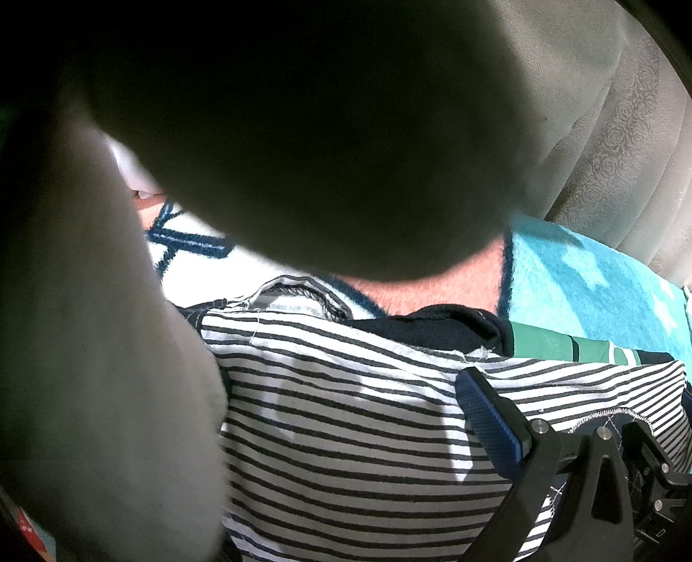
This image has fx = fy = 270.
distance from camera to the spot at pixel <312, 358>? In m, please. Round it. The camera is 0.09 m from the spot at pixel <312, 358>.
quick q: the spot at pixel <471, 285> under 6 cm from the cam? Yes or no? No.
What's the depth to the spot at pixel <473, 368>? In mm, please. It's roughly 87 mm from the lens.
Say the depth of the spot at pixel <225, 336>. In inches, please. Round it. 4 in.
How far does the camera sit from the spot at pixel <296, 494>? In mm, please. Around 71 mm.
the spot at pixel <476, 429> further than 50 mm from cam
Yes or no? Yes.
